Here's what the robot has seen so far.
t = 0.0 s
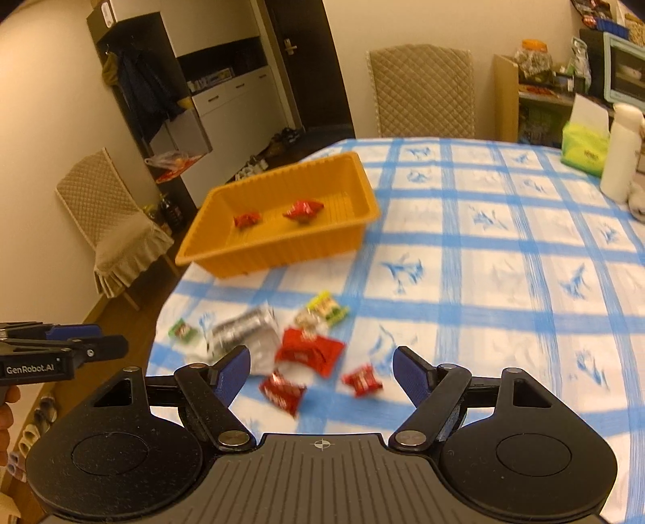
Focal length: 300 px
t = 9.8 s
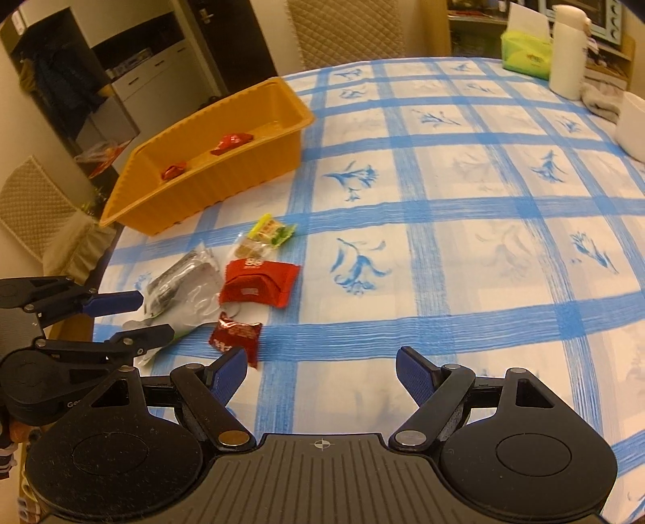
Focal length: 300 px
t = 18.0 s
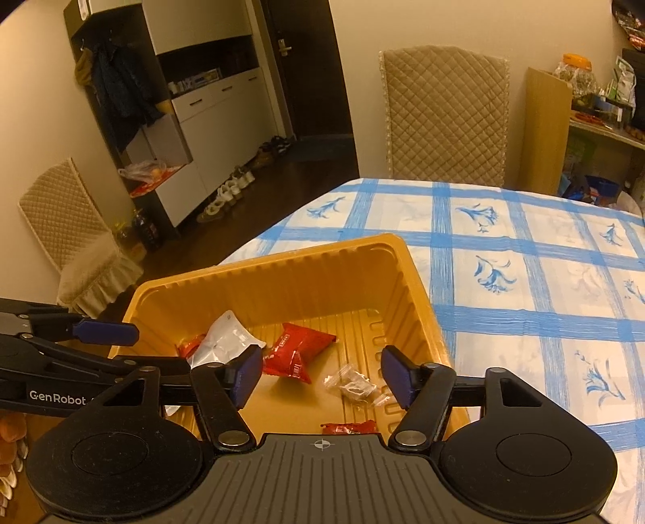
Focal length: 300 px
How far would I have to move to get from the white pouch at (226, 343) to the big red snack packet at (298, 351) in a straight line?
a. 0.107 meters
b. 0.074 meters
b.
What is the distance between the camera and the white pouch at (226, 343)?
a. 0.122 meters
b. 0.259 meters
b.
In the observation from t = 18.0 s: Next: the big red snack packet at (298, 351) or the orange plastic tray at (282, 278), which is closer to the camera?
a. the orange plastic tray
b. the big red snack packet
b.
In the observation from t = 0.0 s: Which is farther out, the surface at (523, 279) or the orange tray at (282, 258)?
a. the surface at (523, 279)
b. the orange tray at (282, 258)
b.
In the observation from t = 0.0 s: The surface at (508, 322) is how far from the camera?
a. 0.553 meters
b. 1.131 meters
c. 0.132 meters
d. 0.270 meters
d.
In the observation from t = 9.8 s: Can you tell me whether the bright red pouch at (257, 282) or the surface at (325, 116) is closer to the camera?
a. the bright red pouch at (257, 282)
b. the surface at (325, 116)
a.
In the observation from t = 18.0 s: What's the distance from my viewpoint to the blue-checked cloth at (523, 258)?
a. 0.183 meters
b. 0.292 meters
b.
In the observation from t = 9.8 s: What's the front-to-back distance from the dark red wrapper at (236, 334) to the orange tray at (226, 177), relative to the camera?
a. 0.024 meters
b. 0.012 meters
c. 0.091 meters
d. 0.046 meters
c.
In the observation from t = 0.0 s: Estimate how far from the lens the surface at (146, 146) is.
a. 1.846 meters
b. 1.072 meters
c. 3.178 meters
a.
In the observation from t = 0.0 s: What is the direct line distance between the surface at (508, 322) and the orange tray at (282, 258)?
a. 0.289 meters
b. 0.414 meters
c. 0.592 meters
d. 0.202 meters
a.
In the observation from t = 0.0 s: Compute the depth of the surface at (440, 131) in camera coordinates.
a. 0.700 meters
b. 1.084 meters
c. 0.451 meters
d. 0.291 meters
b.
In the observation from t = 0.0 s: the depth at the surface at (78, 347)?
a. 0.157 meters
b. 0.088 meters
a.
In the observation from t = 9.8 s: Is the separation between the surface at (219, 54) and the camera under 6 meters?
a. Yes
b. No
a.
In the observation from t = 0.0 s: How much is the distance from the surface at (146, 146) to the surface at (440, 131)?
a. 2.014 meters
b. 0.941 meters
a.
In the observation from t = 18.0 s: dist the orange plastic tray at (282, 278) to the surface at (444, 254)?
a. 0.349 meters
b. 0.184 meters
b.
